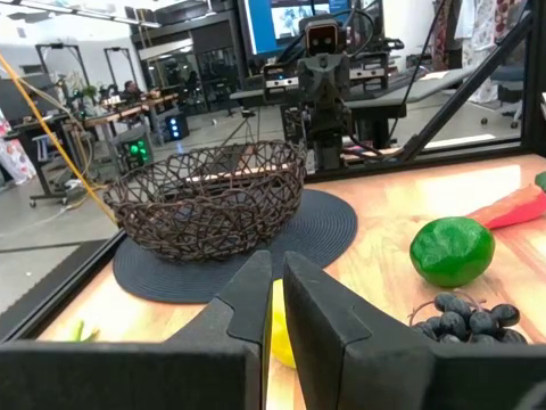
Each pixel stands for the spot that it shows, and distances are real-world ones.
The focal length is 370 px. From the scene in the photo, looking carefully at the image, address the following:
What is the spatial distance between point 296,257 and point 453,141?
81.1 centimetres

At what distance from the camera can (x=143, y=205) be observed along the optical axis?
42.3 centimetres

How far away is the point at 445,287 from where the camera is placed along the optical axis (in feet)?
1.248

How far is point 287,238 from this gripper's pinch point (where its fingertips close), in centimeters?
42.4

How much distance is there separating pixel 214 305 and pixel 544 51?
769mm

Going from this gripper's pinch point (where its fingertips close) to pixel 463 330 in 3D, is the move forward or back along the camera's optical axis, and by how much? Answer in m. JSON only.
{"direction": "forward", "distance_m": 0.162}

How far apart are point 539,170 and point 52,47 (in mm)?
5798

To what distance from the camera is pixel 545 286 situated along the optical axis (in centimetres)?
36.2

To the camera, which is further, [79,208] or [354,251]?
[79,208]

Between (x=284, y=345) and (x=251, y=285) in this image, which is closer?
(x=251, y=285)

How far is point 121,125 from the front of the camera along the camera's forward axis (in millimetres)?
5318

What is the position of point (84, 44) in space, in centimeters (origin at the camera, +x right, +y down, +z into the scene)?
(-278.2, -236.2, 520.0)

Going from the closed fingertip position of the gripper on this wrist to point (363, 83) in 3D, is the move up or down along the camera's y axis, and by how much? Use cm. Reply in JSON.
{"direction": "up", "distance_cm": 20.4}

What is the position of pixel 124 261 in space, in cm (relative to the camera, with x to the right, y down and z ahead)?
(-22.4, 8.5, 53.7)

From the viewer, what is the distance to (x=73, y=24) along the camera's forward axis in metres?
5.088

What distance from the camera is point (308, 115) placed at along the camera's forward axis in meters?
0.710

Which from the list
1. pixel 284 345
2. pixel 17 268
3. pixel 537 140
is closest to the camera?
pixel 284 345

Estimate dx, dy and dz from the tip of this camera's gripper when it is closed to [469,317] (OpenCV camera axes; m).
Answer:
(0.141, 0.061, 0.168)

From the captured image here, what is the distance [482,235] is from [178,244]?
329 millimetres

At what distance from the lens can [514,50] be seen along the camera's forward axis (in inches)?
25.20

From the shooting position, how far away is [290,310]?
9.4 centimetres

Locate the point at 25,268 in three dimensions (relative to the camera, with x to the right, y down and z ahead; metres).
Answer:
(-1.920, 0.490, 2.677)

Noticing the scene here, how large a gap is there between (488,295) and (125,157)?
500.3cm

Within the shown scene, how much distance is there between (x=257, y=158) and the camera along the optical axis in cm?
65.9

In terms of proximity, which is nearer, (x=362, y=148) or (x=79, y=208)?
(x=362, y=148)

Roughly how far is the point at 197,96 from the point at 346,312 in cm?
567.0

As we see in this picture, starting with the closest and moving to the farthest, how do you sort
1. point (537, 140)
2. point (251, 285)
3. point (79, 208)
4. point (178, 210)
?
point (251, 285)
point (178, 210)
point (537, 140)
point (79, 208)
